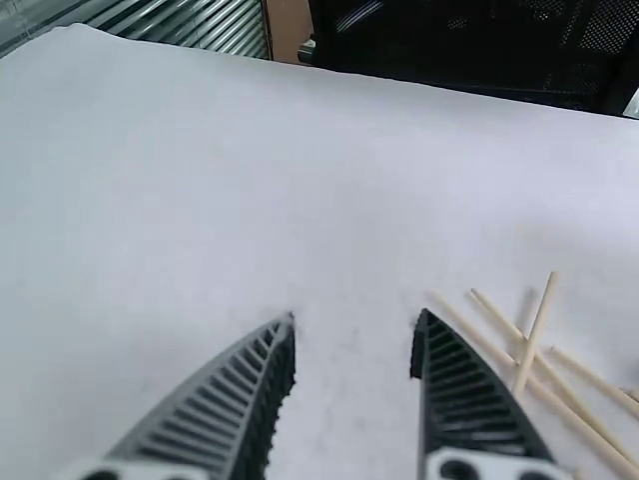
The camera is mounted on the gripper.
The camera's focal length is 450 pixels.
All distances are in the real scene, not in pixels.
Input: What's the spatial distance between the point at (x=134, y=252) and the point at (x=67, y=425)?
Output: Approx. 3.7 in.
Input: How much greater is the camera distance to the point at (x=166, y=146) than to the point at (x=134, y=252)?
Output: Approx. 2.2 in.
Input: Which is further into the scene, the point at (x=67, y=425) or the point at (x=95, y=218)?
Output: The point at (x=95, y=218).
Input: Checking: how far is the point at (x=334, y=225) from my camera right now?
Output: Approx. 10.9 in.
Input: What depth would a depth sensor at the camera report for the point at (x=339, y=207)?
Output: Approx. 11.3 in.
